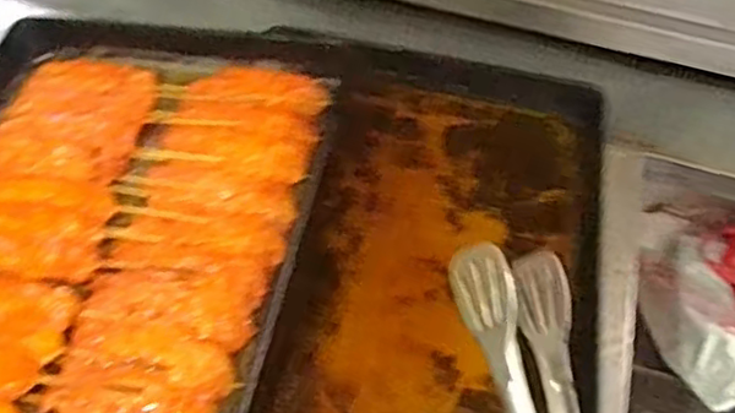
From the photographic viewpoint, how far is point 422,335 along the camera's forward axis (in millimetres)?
753

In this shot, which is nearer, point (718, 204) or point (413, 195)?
point (413, 195)

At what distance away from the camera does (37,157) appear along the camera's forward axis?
30.76 inches

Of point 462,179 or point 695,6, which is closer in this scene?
point 462,179

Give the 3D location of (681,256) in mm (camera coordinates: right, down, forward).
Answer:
(551, 93, 1400)

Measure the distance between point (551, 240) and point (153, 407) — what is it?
1.462 feet

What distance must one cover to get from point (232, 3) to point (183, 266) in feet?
2.035

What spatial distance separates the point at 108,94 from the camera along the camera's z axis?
0.845 metres

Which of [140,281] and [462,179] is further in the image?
[462,179]

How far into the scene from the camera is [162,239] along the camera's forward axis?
718 millimetres

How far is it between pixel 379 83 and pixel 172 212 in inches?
12.04

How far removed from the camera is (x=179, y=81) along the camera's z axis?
0.860m

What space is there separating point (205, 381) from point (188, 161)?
0.254m

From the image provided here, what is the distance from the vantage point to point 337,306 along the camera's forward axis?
0.756 m

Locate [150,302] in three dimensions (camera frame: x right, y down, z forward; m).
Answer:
(-0.195, 0.086, 0.672)

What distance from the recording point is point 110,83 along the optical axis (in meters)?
0.855

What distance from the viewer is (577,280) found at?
766 millimetres

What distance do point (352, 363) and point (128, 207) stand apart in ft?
0.875

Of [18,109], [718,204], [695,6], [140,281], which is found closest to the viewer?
[140,281]

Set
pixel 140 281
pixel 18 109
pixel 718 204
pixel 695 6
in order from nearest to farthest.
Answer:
pixel 140 281
pixel 18 109
pixel 695 6
pixel 718 204

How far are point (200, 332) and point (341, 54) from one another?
377mm

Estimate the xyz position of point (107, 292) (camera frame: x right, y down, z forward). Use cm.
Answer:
(-23.9, 7.9, 68.6)

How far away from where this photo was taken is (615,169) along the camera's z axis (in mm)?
852
